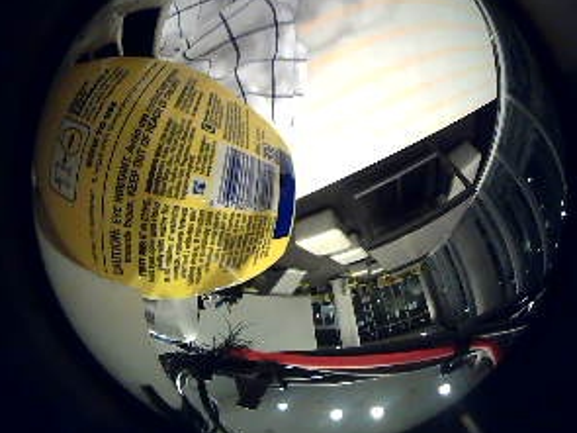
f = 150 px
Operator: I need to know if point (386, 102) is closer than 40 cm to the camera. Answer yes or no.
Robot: Yes.
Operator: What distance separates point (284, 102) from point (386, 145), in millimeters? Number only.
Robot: 277
